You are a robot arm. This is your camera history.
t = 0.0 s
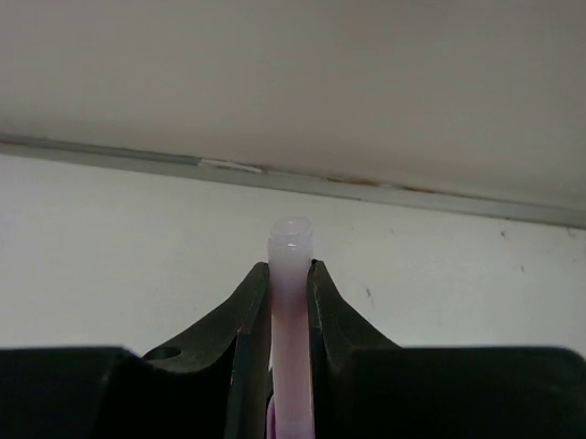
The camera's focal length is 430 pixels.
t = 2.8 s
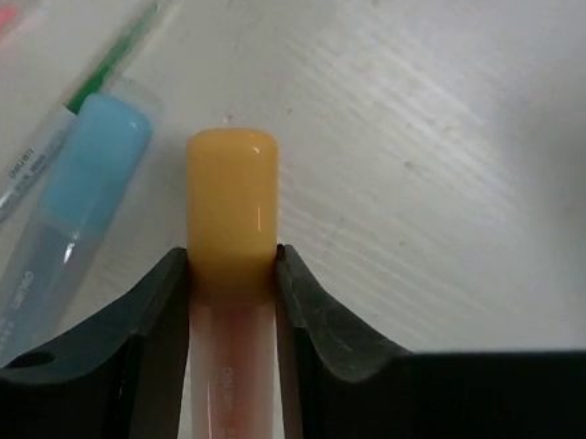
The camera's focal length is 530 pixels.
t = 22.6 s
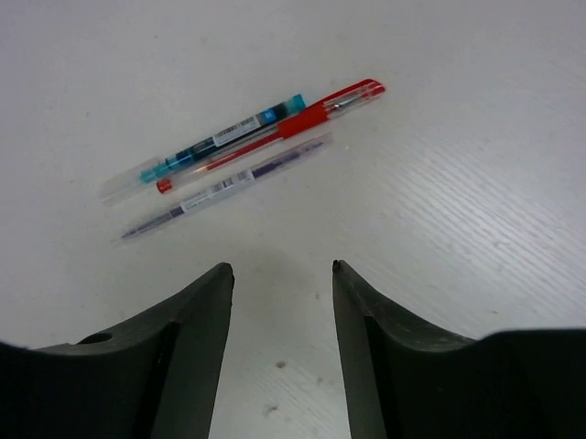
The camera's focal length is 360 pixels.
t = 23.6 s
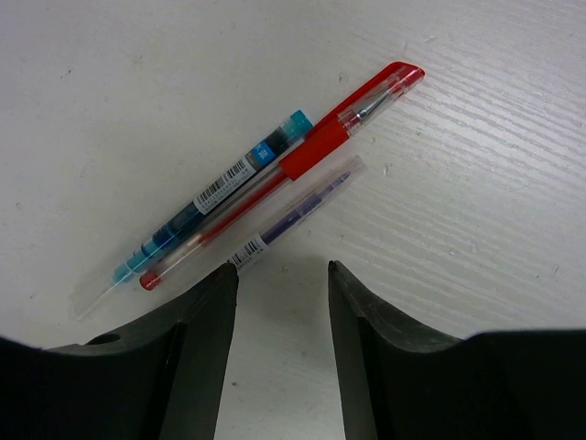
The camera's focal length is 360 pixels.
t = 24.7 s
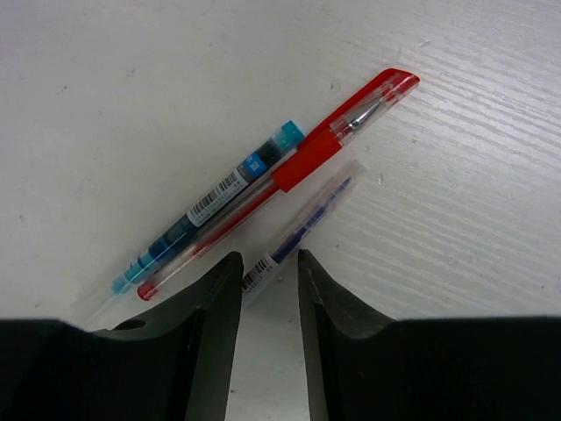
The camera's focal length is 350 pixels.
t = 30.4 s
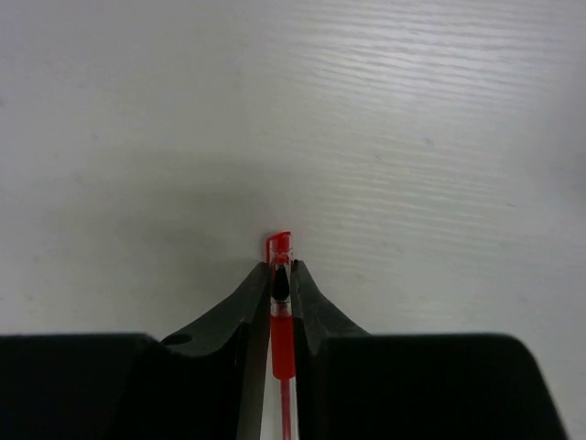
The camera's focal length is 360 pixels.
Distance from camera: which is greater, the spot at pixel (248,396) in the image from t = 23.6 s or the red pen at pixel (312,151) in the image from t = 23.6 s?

the spot at pixel (248,396) in the image from t = 23.6 s

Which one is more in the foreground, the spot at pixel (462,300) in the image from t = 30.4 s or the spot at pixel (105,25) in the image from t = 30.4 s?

the spot at pixel (105,25) in the image from t = 30.4 s

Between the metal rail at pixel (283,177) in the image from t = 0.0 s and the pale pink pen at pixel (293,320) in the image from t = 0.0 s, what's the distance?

401 millimetres

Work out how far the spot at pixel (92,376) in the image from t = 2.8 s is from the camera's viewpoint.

61 millimetres

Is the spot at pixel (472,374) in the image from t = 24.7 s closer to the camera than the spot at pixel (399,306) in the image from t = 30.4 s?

yep

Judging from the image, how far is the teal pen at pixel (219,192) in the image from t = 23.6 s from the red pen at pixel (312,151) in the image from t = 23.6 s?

42 millimetres

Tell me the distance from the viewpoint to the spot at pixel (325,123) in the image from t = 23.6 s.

147 millimetres

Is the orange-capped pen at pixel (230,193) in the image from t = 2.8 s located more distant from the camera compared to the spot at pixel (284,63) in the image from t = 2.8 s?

nope

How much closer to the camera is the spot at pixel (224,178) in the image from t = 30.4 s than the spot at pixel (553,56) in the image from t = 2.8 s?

35 millimetres

